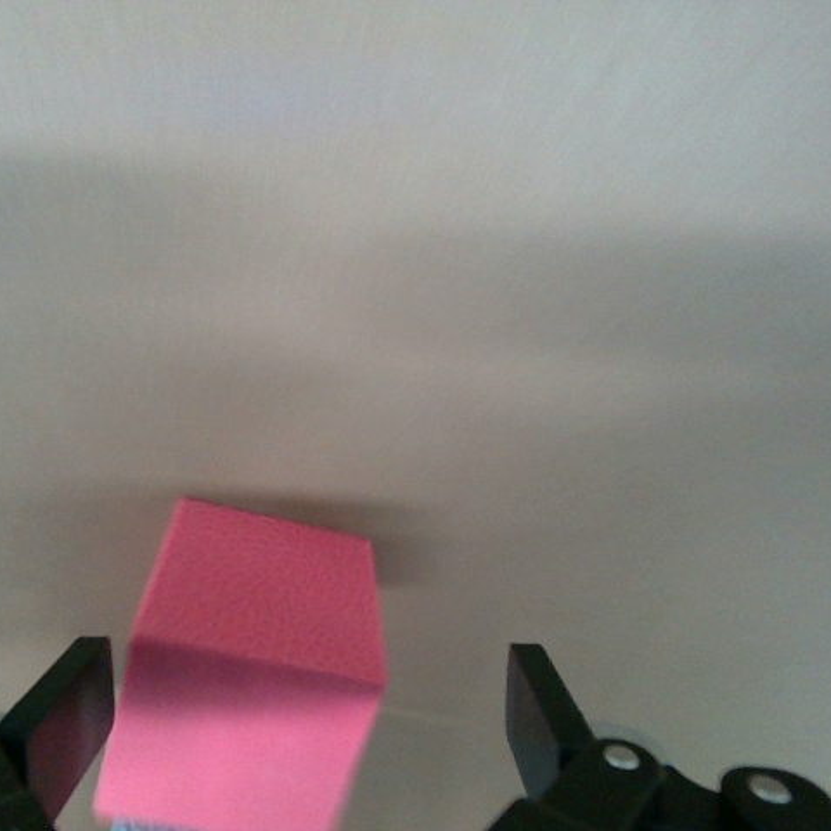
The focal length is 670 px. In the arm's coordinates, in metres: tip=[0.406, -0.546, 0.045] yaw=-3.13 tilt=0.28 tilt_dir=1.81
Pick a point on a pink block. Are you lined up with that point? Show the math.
Pink block: pixel (257, 662)
Going straight down, the gripper lands at: (311, 676)
Gap right in the image ≈ -0.011 m
Gap up in the image ≈ 0.018 m
Image right, in the arm's axes = (cos(yaw), sin(yaw)) = (cos(-3.13), sin(-3.13)) = (-1.000, -0.012)
Image up, in the arm's axes = (-sin(yaw), cos(yaw)) = (0.012, -1.000)
Move = gap right × image right + gap up × image up = -0.011 × (-1.000, -0.012) + 0.018 × (0.012, -1.000) = (0.011, -0.018) m
Target = tip + move = (0.406, -0.546) + (0.011, -0.018) = (0.417, -0.564) m
Distance to move = √(0.011² + (-0.018)²) = 0.021 m
Lined up (within 0.02 m)? 0.021 ≥ 0.02, so no
